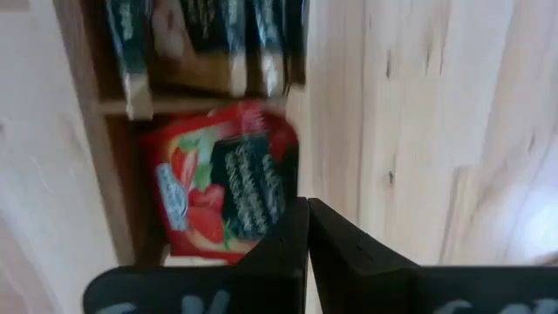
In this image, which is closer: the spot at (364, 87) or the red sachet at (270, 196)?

Going with the red sachet at (270, 196).

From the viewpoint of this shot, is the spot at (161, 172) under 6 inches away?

Yes.

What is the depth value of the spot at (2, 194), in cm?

That's 15.5 centimetres.

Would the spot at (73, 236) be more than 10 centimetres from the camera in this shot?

Yes.

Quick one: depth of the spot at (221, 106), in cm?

Looks like 10.6 centimetres.

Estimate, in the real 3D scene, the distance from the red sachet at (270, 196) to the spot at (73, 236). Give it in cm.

Just about 14.0 centimetres.

